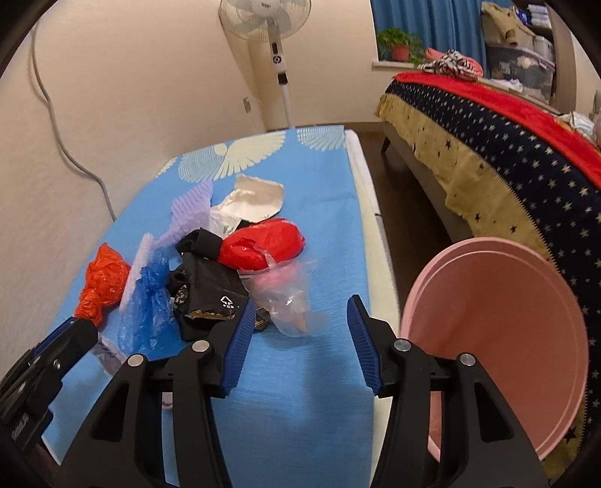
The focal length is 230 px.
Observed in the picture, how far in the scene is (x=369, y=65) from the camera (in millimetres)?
1044

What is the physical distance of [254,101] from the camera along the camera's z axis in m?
1.169

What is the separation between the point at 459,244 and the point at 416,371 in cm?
19.2

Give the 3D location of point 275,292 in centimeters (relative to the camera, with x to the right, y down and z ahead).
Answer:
(-1.8, 3.4, 16.8)

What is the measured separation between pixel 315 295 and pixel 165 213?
0.298 m

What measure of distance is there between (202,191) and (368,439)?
0.345 m

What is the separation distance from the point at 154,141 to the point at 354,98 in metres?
1.238

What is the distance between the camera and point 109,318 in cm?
19.8

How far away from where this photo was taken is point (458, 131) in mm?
351

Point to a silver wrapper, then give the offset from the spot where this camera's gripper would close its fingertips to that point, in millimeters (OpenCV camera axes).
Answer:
(255,198), offset (-58, -97, 155)

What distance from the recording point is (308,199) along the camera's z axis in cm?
28.5

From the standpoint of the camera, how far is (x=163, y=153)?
19.85 inches

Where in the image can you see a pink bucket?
(499, 337)

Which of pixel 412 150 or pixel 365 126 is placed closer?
pixel 412 150

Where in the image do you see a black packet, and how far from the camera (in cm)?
(210, 295), 16.4 cm

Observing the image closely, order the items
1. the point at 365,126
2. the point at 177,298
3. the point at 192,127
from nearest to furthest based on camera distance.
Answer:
1. the point at 177,298
2. the point at 192,127
3. the point at 365,126

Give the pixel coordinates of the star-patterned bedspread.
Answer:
(508,169)

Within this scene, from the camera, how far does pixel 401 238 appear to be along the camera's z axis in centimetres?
73.3

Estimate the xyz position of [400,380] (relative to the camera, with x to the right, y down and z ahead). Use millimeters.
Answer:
(34, 46, 64)

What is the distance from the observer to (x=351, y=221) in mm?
241

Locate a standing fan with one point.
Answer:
(275,45)

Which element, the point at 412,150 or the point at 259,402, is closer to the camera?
the point at 259,402

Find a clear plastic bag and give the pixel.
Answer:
(286, 299)
